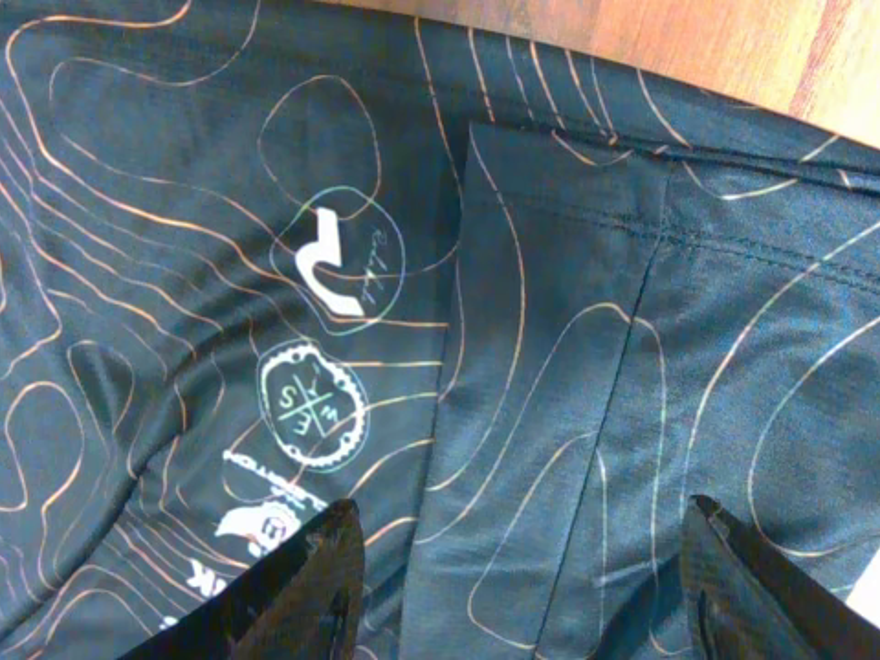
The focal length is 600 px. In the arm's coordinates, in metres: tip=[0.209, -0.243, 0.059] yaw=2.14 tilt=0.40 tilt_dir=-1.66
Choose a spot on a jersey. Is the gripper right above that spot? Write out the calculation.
Jersey: at (673, 349)
Spot straight below the gripper: (602, 411)
Error right in the picture ≈ 0.018 m
Error up in the picture ≈ 0.018 m
Picture right, in the arm's axes = (cos(yaw), sin(yaw)) = (cos(2.14), sin(2.14)) = (-0.539, 0.842)
Picture up, in the arm's axes = (-sin(yaw), cos(yaw)) = (-0.842, -0.539)
Move = error right * picture right + error up * picture up = 0.018 * (-0.539, 0.842) + 0.018 * (-0.842, -0.539) = (-0.025, 0.005) m
New position = tip + move = (0.209, -0.243) + (-0.025, 0.005) = (0.184, -0.238) m
Length of the move = sqrt((-0.025)^2 + 0.005^2) = 0.025 m
Lined up (within 0.02 m)? 0.025 >= 0.02, so no
